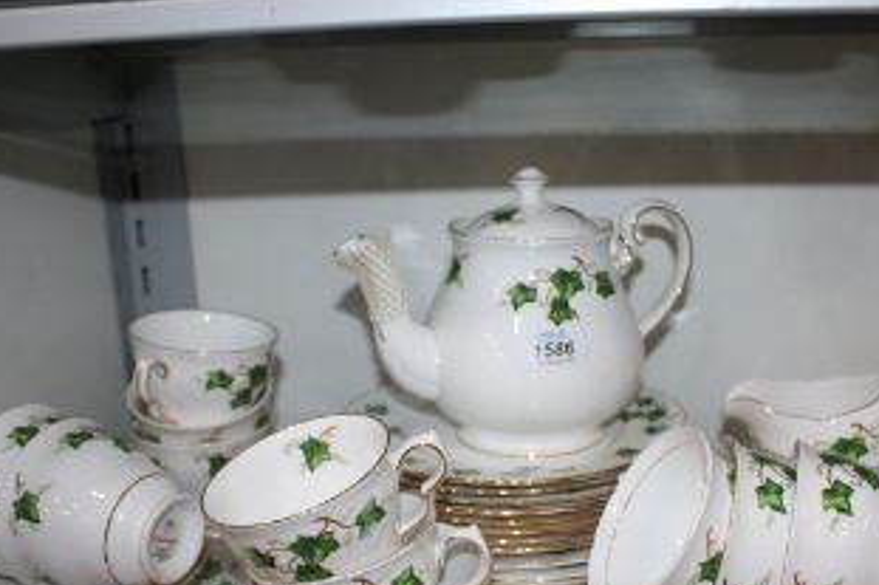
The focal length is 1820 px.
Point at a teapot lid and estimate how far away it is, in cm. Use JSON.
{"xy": [529, 219], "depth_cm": 106.3}
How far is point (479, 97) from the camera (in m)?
1.138
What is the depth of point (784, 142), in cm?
116.4
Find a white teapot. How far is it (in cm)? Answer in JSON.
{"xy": [524, 320], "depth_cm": 104.8}
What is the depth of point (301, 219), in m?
1.201
